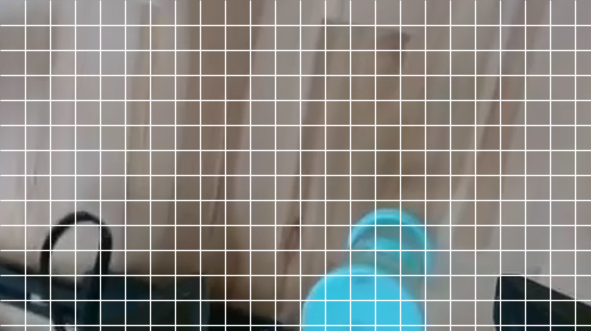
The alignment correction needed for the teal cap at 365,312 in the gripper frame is 1.2cm right and 4.1cm down.
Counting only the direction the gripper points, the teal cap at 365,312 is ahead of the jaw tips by 6.4cm.
